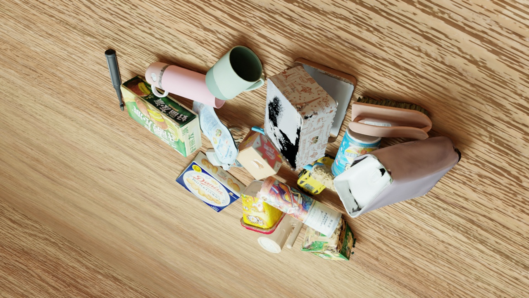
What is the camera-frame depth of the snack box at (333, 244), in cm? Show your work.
Opposite edges: (302, 243), (355, 242)
Actual size parallel to the image plane ~ 14.8 cm
Apparent size = sqrt((355 - 302)**2 + (243 - 242)**2) = 53 px
Focal length ~ 380 px
Distance = focal length * actual size / apparent size = 380 * 14.8 / 53 = 106.1 cm
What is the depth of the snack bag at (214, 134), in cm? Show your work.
Opposite edges: (198, 102), (234, 166)
Actual size parallel to the image plane ~ 17.9 cm
Apparent size = sqrt((234 - 198)**2 + (166 - 102)**2) = 73 px
Distance = focal length * actual size / apparent size = 380 * 17.9 / 73 = 93.2 cm
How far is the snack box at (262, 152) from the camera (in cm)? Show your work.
Opposite edges: (243, 138), (276, 173)
Actual size parallel to the image plane ~ 11.6 cm
Apparent size = sqrt((276 - 243)**2 + (173 - 138)**2) = 48 px
Distance = focal length * actual size / apparent size = 380 * 11.6 / 48 = 91.8 cm
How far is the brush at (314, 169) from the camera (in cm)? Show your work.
Opposite edges: (251, 129), (331, 167)
Actual size parallel to the image plane ~ 20.0 cm
Apparent size = sqrt((331 - 251)**2 + (167 - 129)**2) = 89 px
Distance = focal length * actual size / apparent size = 380 * 20.0 / 89 = 85.4 cm
